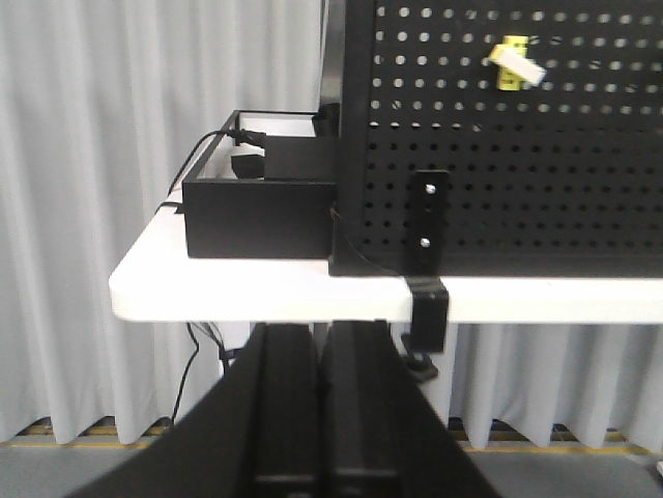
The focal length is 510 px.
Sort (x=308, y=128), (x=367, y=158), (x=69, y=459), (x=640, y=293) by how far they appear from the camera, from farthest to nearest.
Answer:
1. (x=69, y=459)
2. (x=308, y=128)
3. (x=640, y=293)
4. (x=367, y=158)

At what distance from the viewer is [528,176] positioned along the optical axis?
411 millimetres

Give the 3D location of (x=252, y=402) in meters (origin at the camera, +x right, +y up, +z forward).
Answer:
(-0.011, -0.028, 0.083)

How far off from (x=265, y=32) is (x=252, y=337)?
106.3 cm

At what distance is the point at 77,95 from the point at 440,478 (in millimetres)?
1163

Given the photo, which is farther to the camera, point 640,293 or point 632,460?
point 632,460

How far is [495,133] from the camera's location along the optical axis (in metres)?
0.398

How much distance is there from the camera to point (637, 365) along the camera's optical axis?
4.471 feet

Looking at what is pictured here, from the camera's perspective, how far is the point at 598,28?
37.3 cm

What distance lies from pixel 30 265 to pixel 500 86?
3.787 ft

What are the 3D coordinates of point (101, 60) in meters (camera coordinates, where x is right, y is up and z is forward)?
(-0.453, 0.345, 1.069)

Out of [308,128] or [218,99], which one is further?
[218,99]

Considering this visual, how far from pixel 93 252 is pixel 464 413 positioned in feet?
3.441

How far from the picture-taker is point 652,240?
1.430 ft

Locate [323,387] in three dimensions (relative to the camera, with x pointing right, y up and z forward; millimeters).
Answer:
(1, -29, 92)

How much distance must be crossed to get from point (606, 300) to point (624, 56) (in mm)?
194

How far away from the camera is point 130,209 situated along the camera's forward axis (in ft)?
3.956

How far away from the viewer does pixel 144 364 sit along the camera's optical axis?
1340 mm

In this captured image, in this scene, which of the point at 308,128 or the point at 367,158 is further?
the point at 308,128

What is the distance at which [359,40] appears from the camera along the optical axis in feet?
1.219

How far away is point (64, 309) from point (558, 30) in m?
1.263

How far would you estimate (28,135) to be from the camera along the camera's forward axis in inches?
43.85

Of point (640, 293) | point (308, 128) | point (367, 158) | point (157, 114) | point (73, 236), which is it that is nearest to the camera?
point (367, 158)
